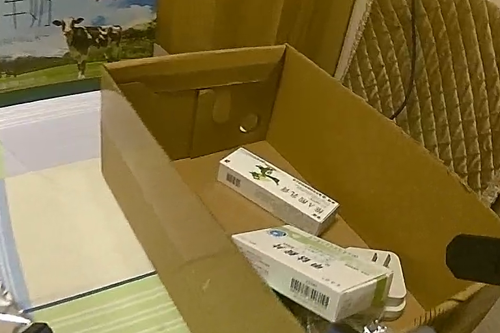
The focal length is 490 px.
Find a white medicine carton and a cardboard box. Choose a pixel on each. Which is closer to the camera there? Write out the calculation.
White medicine carton: at (295, 203), depth ≈ 47.3 cm
Cardboard box: at (38, 6), depth ≈ 52.5 cm
Depths: 47.3 < 52.5
Closer to the camera: white medicine carton
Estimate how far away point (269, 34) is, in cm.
90.7
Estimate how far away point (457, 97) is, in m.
0.73
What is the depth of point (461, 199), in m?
0.36
